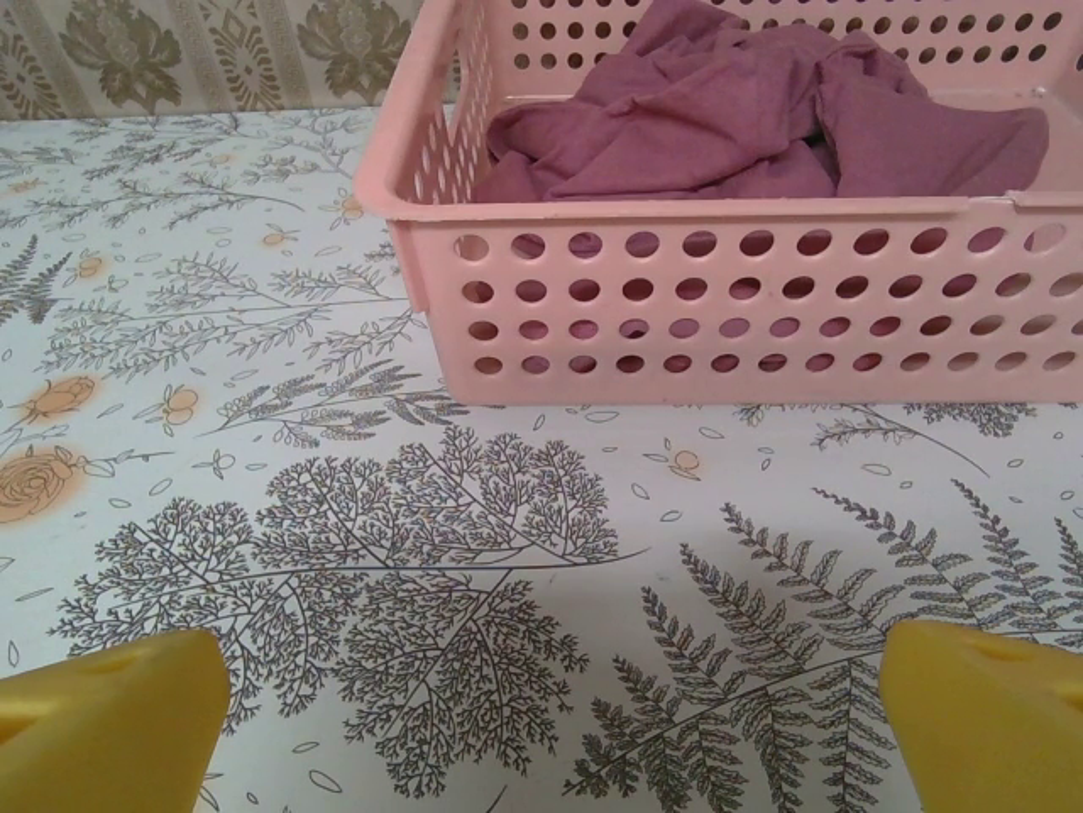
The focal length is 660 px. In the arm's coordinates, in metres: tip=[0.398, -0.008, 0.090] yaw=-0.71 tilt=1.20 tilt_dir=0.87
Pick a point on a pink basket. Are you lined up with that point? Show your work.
Pink basket: pixel (728, 288)
Where the gripper would land if lowered straight down: (563, 795)
Error right in the image: about 0.049 m
Error up in the image: about 0.108 m
Image right, in the arm's axes = (cos(yaw), sin(yaw)) = (cos(-0.71), sin(-0.71)) = (0.758, -0.652)
Image up, in the arm's axes = (-sin(yaw), cos(yaw)) = (0.652, 0.758)
Move = error right * image right + error up * image up = 0.049 * (0.758, -0.652) + 0.108 * (0.652, 0.758) = (0.108, 0.050) m
New position = tip + move = (0.398, -0.008) + (0.108, 0.050) = (0.506, 0.042) m
Length of the move = sqrt(0.108^2 + 0.050^2) = 0.119 m
Lined up (within 0.02 m)? 0.119 >= 0.02, so no
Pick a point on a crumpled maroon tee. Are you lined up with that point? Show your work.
Crumpled maroon tee: pixel (745, 119)
Where the gripper would land if lowered straight down: (563, 795)
Error right in the image: about 0.070 m
Error up in the image: about 0.190 m
Image right, in the arm's axes = (cos(yaw), sin(yaw)) = (cos(-0.71), sin(-0.71)) = (0.758, -0.652)
Image up, in the arm's axes = (-sin(yaw), cos(yaw)) = (0.652, 0.758)
Move = error right * image right + error up * image up = 0.070 * (0.758, -0.652) + 0.190 * (0.652, 0.758) = (0.177, 0.098) m
New position = tip + move = (0.398, -0.008) + (0.177, 0.098) = (0.575, 0.090) m
Length of the move = sqrt(0.177^2 + 0.098^2) = 0.202 m
Lined up (within 0.02 m)? 0.202 >= 0.02, so no
